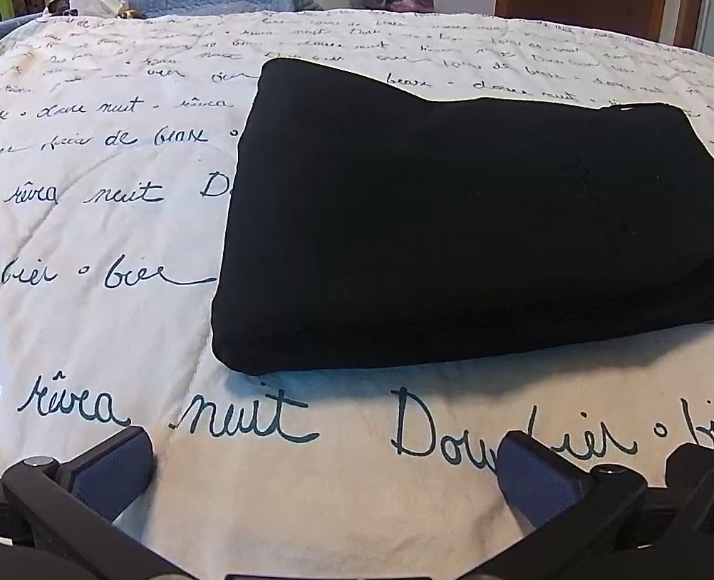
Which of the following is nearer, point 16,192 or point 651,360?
point 651,360

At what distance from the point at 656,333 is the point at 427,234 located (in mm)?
104

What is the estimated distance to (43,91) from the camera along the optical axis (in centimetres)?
40.2

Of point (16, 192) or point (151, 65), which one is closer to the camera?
point (16, 192)

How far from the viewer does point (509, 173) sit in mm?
229

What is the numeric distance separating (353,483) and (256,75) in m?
0.358

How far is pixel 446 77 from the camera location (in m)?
0.415

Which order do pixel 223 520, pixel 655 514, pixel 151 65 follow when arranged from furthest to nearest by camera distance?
pixel 151 65 → pixel 223 520 → pixel 655 514

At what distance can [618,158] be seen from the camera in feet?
0.811

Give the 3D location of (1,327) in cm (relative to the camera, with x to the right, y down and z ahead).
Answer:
(-14.3, 1.4, 17.9)

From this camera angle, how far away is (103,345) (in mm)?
177

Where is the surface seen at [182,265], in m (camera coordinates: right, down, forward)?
(-0.072, -0.011, 0.212)

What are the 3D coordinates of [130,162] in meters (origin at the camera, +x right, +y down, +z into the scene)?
(-0.131, -0.076, 0.284)

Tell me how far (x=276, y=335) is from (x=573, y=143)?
0.193m

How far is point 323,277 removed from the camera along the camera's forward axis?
16.8 cm

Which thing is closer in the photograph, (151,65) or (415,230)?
(415,230)

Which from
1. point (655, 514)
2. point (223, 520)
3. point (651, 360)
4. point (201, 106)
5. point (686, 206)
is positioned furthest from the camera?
point (201, 106)

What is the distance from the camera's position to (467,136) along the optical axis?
10.13 inches

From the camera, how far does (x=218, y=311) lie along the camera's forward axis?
0.164 meters

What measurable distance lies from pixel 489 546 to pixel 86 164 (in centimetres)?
28.9

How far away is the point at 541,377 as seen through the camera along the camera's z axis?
0.174 meters

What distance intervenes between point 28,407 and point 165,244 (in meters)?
0.096

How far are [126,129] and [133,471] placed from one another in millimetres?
266
